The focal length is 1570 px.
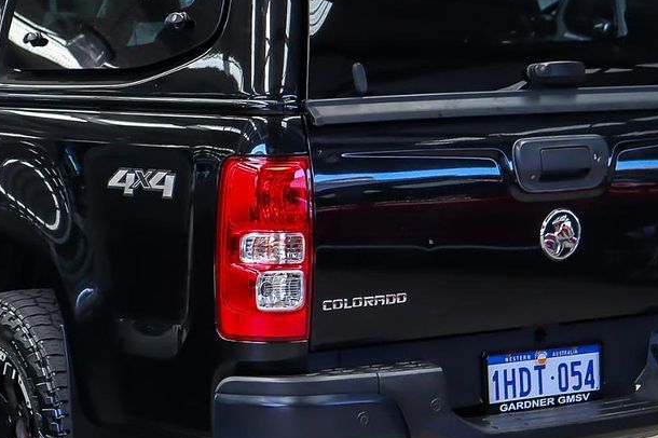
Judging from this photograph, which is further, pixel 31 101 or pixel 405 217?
pixel 31 101

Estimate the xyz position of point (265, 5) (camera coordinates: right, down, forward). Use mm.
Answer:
(-140, -473, 3496)

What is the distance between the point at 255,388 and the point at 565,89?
1086 millimetres

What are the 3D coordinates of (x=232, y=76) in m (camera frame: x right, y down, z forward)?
(-0.22, -0.32, 3.52)

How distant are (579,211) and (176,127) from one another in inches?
38.1

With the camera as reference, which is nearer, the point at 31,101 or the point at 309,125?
the point at 309,125

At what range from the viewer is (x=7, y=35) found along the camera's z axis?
4.37 m

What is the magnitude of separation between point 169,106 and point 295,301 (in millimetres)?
609

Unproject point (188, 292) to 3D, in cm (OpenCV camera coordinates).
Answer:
(-31, 16, 348)

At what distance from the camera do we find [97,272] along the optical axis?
3.71m

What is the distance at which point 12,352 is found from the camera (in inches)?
155

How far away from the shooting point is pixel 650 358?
3.95 m

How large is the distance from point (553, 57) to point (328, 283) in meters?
0.90

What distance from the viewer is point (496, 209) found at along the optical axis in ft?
11.8

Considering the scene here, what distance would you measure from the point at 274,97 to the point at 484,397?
0.87 meters

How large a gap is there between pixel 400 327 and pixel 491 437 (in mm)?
328

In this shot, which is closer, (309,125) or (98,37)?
(309,125)

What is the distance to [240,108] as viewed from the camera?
345cm

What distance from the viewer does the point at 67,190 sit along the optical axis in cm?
382

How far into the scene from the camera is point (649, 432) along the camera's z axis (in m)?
3.84

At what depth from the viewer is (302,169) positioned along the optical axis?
3349mm
